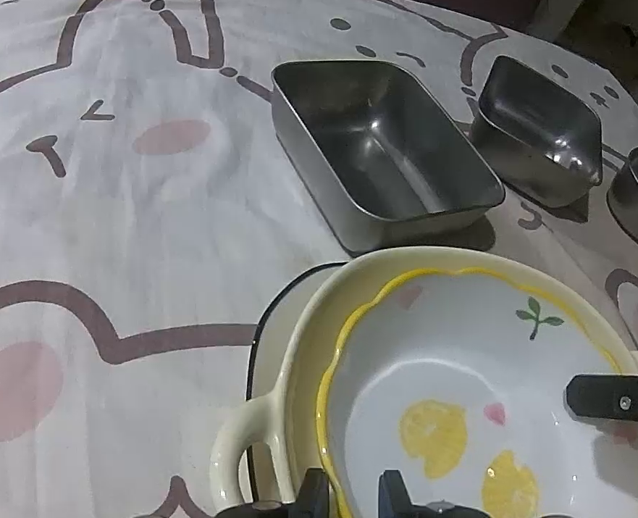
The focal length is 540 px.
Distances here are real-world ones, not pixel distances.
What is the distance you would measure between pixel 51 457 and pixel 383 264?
0.514 ft

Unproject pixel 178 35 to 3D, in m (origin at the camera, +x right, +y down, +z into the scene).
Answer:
(-0.112, -0.181, 0.398)

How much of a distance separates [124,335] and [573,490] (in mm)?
213

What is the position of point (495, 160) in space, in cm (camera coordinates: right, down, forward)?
(12.3, -7.3, 36.7)

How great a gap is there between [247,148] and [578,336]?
220 millimetres

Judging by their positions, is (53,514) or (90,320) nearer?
(53,514)

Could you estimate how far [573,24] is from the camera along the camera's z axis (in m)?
2.455

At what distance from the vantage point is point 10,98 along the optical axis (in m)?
0.312

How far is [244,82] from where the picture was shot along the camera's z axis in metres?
0.377

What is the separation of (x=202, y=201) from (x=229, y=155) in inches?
1.69

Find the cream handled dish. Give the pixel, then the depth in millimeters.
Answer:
(284, 408), 163 millimeters

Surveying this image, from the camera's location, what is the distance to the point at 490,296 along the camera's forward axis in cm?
23.1

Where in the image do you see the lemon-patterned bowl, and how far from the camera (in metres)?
[473, 408], 0.222 metres

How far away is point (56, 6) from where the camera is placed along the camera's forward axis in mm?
393

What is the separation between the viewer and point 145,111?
33.1 centimetres

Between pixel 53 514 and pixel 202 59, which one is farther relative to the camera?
pixel 202 59

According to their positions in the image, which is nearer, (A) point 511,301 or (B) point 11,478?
(B) point 11,478

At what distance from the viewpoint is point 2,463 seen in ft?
0.605

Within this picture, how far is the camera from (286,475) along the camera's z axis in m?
0.152
